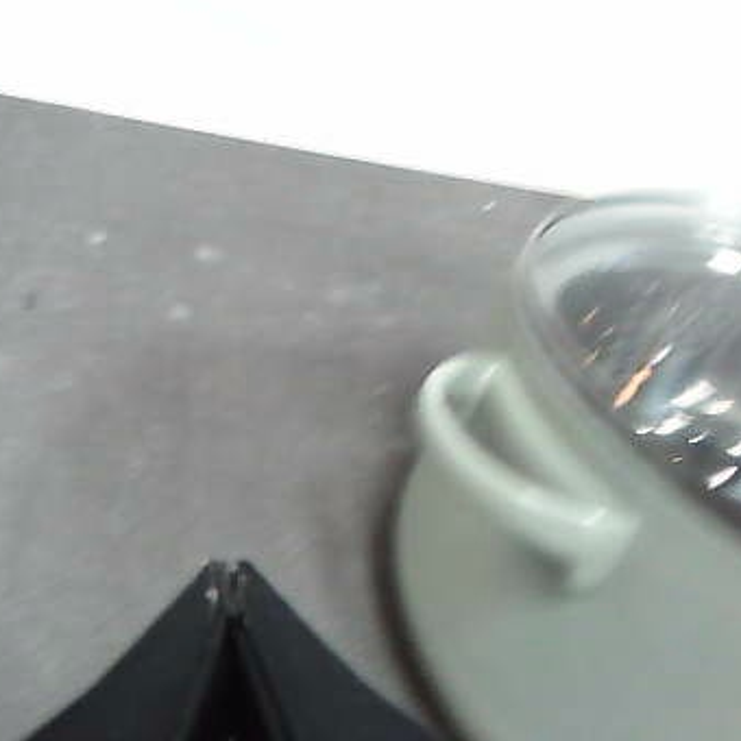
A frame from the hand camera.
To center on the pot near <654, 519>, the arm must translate right.
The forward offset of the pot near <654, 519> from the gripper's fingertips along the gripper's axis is 4.5 in.
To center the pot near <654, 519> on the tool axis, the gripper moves 4.1 in right and 1.7 in down.
